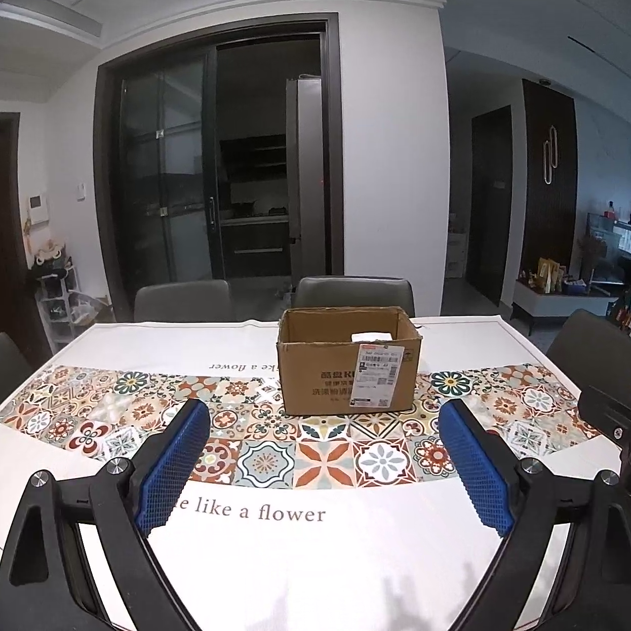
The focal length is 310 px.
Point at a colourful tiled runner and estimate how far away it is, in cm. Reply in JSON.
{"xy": [101, 415], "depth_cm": 51.2}
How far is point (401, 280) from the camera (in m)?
0.956
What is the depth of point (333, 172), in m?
1.502
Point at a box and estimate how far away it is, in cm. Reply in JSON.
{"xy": [317, 353], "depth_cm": 49.0}
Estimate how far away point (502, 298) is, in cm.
282.6
